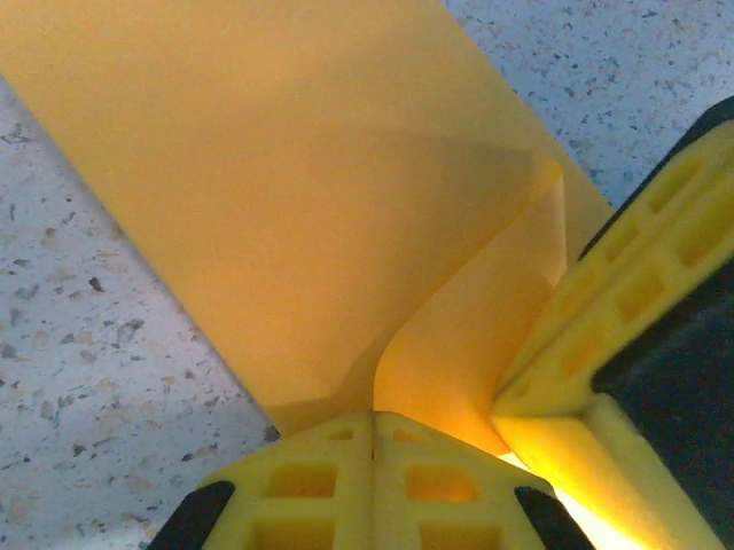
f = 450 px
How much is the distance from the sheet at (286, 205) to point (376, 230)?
2.2 cm.
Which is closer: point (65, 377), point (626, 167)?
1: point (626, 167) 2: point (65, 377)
2: point (65, 377)
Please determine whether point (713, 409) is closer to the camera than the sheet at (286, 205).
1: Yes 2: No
1: Yes
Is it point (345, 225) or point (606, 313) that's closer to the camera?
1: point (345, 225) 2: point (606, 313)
2: point (606, 313)
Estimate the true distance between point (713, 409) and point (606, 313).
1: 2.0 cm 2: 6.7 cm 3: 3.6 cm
1: 2.0 cm
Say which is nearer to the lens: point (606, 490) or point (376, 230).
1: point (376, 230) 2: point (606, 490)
2: point (606, 490)
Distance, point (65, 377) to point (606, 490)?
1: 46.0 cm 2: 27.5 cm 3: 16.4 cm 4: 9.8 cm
4: 9.8 cm
